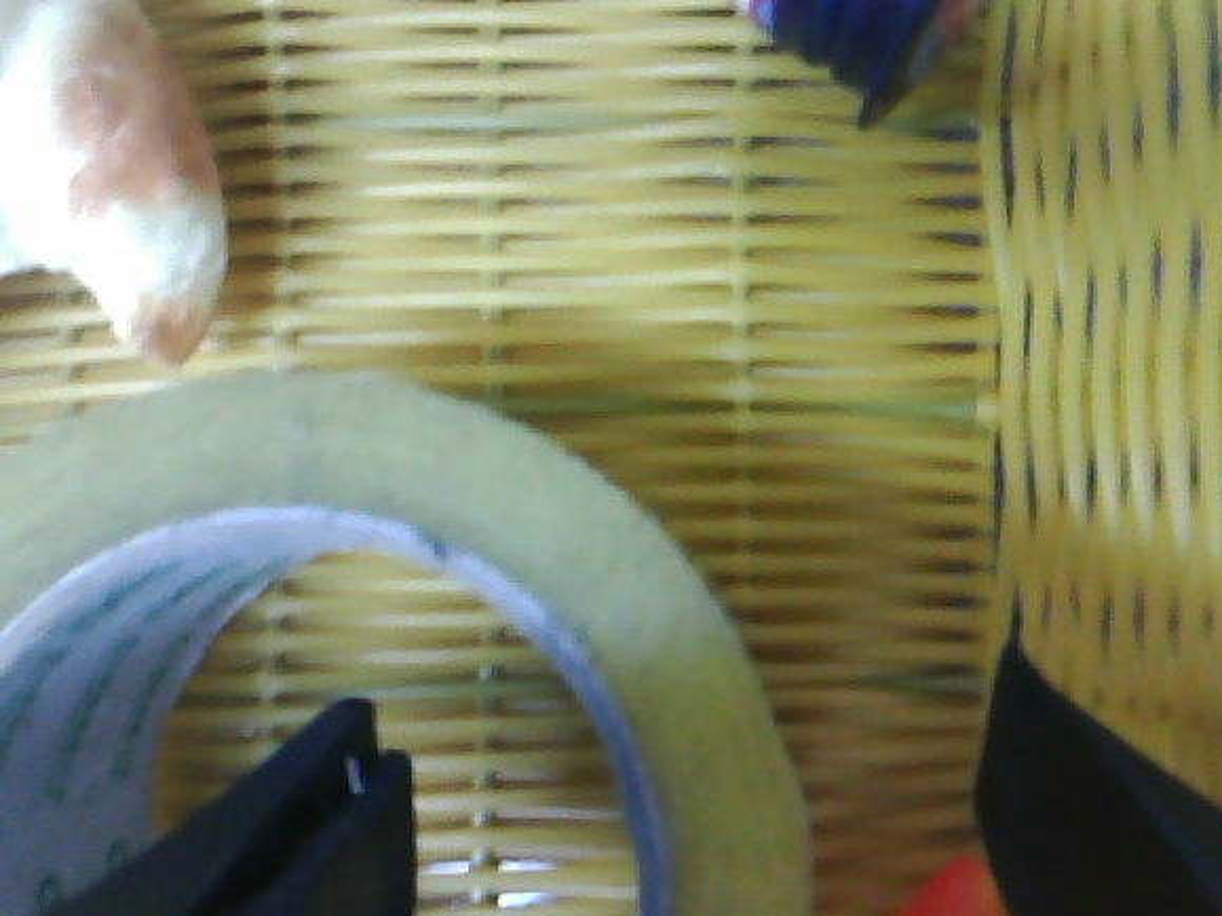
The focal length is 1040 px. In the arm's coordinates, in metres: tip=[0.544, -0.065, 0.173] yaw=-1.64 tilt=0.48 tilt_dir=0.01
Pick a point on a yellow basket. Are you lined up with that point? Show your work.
Yellow basket: at (598, 220)
Spot straight below the gripper: (695, 767)
Error right in the picture ≈ -0.015 m
Error up in the picture ≈ 0.078 m
Picture right, in the arm's axes = (cos(yaw), sin(yaw)) = (cos(-1.64), sin(-1.64)) = (-0.069, -0.998)
Picture up, in the arm's axes = (-sin(yaw), cos(yaw)) = (0.998, -0.069)
Move = error right × picture right + error up × picture up = -0.015 × (-0.069, -0.998) + 0.078 × (0.998, -0.069) = (0.079, 0.010) m
Target = tip + move = (0.544, -0.065) + (0.079, 0.010) = (0.623, -0.055) m
Distance to move = √(0.079² + 0.010²) = 0.080 m
Lined up (within 0.02 m)? 0.080 ≥ 0.02, so no
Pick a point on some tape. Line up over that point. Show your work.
Tape: at (153, 516)
Spot straight below the gripper: (695, 767)
Error right in the picture ≈ -0.057 m
Error up in the picture ≈ 0.028 m
Picture right, in the arm's axes = (cos(yaw), sin(yaw)) = (cos(-1.64), sin(-1.64)) = (-0.069, -0.998)
Picture up, in the arm's axes = (-sin(yaw), cos(yaw)) = (0.998, -0.069)
Move = error right × picture right + error up × picture up = -0.057 × (-0.069, -0.998) + 0.028 × (0.998, -0.069) = (0.032, 0.055) m
Target = tip + move = (0.544, -0.065) + (0.032, 0.055) = (0.576, -0.010) m
Distance to move = √(0.032² + 0.055²) = 0.064 m
Lined up to begin with (within 0.02 m)? 0.064 ≥ 0.02, so no
